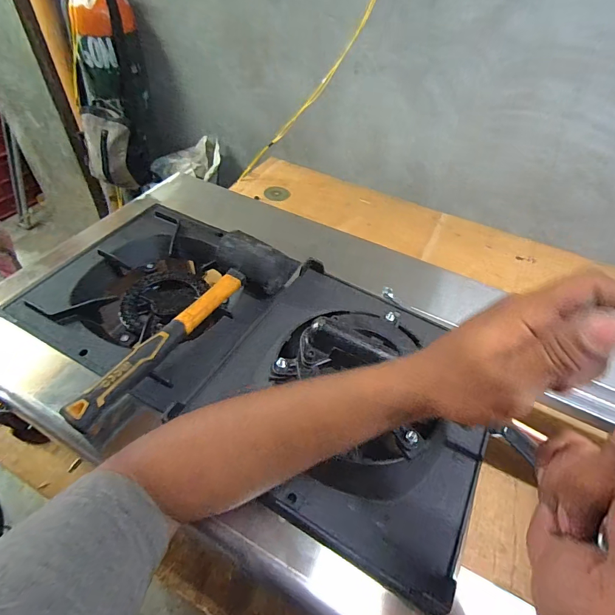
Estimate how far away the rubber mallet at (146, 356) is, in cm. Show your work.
Edge pixels: (262, 242), (84, 433)
Real span ≈ 32.3 cm
Apparent span = √((262 − 84)² + (433 − 242)²) = 261 px
Focal length ≈ 370 px
Distance from the camera = focal length × real span / apparent span = 370 × 32.3 / 261 = 45.8 cm
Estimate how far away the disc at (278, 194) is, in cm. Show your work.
Edge pixels: (263, 193), (290, 195)
Real span ≈ 9.1 cm
Apparent span = √((290 − 263)² + (195 − 193)²) = 27 px
Distance from the camera = focal length × real span / apparent span = 370 × 9.1 / 27 = 124.7 cm
